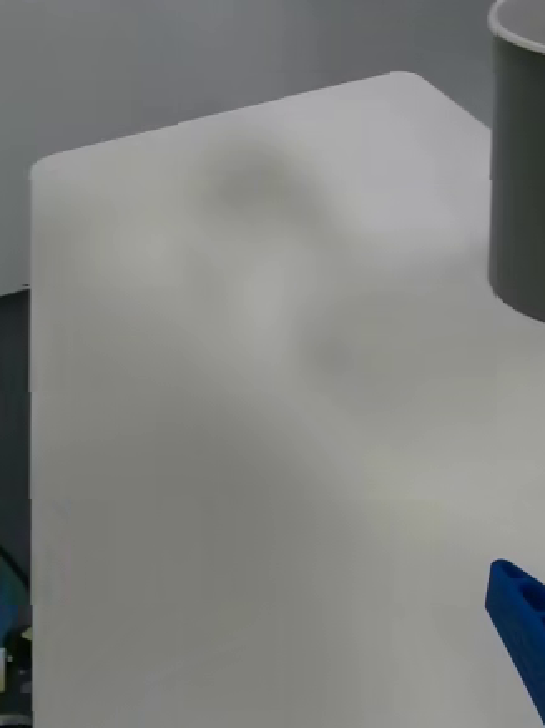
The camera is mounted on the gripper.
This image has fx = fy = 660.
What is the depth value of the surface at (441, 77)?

1993 millimeters

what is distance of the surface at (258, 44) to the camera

1748 millimeters

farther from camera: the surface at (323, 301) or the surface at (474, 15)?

the surface at (474, 15)

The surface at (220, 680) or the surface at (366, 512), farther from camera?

the surface at (366, 512)

